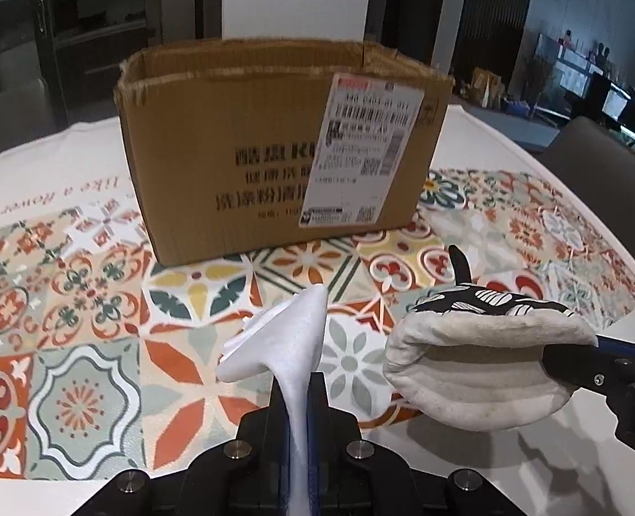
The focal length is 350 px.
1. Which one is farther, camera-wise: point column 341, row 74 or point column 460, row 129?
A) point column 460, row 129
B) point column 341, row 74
A)
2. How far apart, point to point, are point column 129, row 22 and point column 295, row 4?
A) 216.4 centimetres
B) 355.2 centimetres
A)
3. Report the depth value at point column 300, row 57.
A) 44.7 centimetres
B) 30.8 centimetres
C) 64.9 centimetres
B)
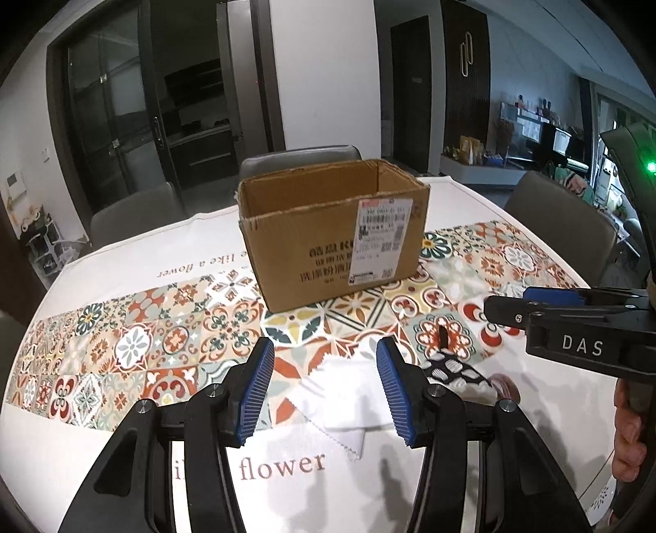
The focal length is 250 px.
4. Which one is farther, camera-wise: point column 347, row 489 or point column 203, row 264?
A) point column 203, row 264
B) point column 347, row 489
A)
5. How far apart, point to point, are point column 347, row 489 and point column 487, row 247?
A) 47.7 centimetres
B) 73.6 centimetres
A)
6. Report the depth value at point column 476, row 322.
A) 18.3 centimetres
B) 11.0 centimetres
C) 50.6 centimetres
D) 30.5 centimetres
D)
